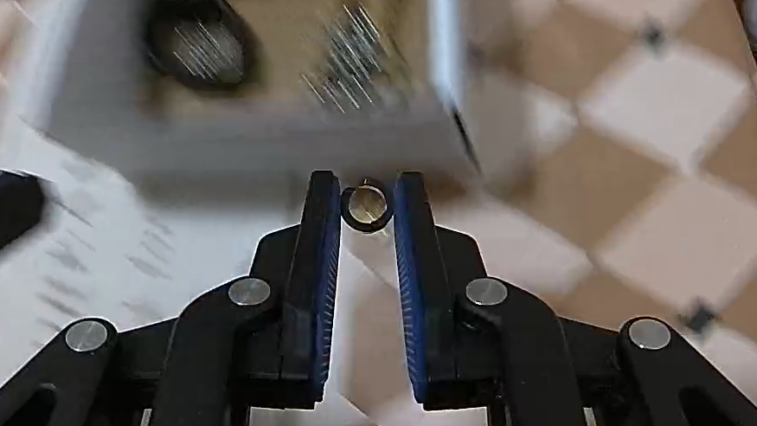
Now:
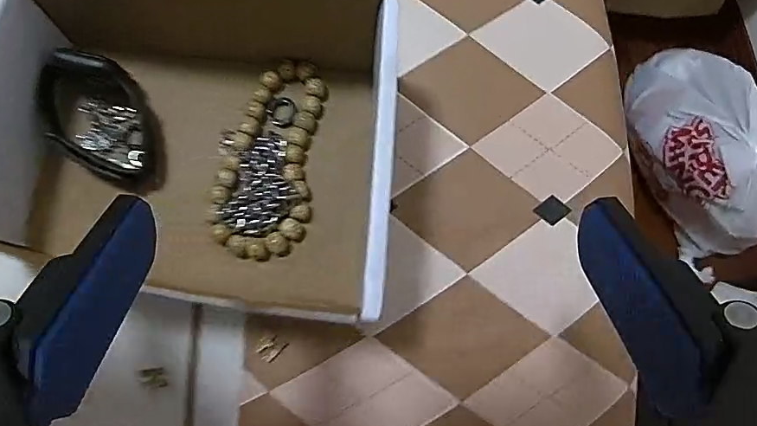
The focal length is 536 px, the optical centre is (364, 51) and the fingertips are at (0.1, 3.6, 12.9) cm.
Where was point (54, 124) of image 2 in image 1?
[159, 55]
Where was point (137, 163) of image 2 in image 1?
[239, 73]
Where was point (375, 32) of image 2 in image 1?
out of view
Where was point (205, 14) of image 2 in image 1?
out of view
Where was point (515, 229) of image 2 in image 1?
[615, 58]
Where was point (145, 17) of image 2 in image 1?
out of view
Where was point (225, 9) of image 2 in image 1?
out of view
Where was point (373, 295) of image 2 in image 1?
[442, 69]
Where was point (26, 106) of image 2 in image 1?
[130, 38]
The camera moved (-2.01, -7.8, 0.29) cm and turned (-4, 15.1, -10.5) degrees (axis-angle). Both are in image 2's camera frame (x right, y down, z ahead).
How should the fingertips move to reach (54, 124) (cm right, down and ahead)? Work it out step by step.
In image 1: (159, 55)
Lens distortion: too large to triangulate
Depth by eye ≈ 23.3 cm
Right of the camera ≈ -15.5 cm
Down from the camera ≈ 3.6 cm
From the fingertips = (right, down, depth) - fingertips = (-15.5, 3.6, 23.3) - (0.1, 3.6, 12.9) = (-15.6, 0.0, 10.4) cm
If I closed now, would that point be between the fingertips? no
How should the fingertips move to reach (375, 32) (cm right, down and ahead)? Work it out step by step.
In image 1: out of view, so can't triangulate
Depth by eye ≈ 22.9 cm
Right of the camera = (x - centre x) * depth / focal length = (375 - 364) * 22.9 / 536 = 0.5 cm
Down from the camera = (y - centre y) * depth / focal length = (32 - 51) * 22.9 / 536 = -0.8 cm
From the fingertips = (right, down, depth) - fingertips = (0.5, -0.8, 22.9) - (0.1, 3.6, 12.9) = (0.4, -4.4, 10.0) cm
If I closed now, would that point be between the fingertips? no
